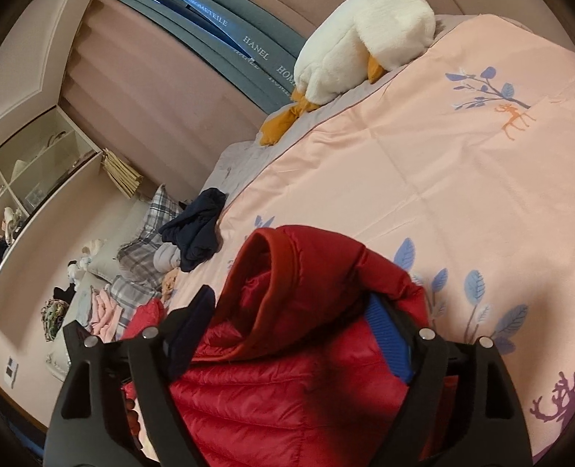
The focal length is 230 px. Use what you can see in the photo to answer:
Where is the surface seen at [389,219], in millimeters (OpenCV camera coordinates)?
(117, -15, 243)

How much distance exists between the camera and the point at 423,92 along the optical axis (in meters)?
0.303

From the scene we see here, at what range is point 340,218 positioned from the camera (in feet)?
1.047

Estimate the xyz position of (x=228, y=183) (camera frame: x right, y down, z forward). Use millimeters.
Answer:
(-247, -209, 914)

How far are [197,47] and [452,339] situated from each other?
1.329 metres

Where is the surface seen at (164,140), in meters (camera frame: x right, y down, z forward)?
(-0.778, -0.579, 1.193)

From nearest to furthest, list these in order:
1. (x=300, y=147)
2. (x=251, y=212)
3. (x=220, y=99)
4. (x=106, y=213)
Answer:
(x=300, y=147)
(x=251, y=212)
(x=220, y=99)
(x=106, y=213)

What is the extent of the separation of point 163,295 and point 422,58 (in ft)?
3.657

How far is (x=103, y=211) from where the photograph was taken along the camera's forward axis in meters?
1.226

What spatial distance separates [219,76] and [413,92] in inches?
38.88

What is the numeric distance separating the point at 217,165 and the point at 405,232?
114.3 cm

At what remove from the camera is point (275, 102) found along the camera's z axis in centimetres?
100.4

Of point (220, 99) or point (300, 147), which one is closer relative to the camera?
point (300, 147)

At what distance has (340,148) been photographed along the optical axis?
42.9 cm

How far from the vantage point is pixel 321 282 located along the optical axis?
0.323 feet

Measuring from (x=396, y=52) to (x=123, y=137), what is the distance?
63.89 inches

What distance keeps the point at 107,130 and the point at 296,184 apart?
1.567 meters

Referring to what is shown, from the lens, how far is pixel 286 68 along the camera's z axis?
874 mm

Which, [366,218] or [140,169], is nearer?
[366,218]

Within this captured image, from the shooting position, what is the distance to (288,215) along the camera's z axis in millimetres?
459

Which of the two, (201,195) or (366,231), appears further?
(201,195)

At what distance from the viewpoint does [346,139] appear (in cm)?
41.5

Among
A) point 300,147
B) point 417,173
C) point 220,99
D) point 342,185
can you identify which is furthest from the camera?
point 220,99
